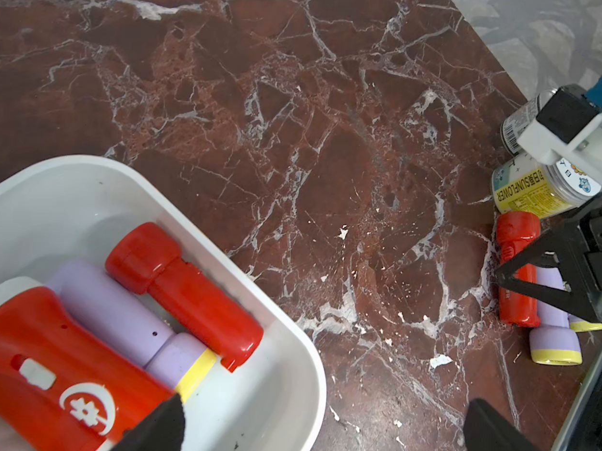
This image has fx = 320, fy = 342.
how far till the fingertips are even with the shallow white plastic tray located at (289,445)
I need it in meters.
Estimated 0.073 meters.
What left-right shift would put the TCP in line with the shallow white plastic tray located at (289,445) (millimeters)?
It's 23 millimeters left.
